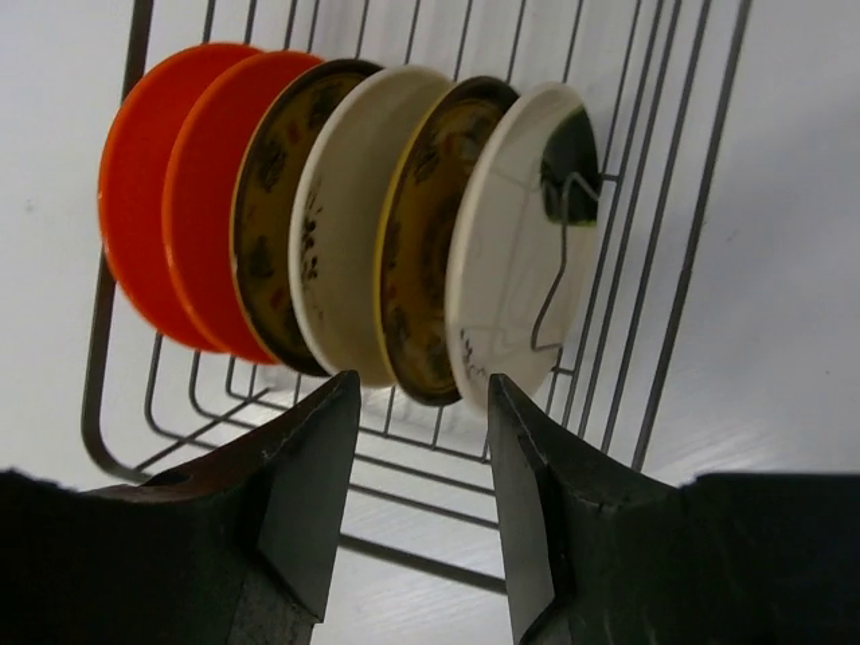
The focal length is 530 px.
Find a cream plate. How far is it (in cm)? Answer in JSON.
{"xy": [351, 167], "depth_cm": 21.4}
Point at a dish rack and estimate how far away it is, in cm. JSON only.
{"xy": [655, 34], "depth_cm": 29.1}
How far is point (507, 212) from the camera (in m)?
0.21
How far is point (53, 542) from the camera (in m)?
0.04
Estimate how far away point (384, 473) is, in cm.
33.9
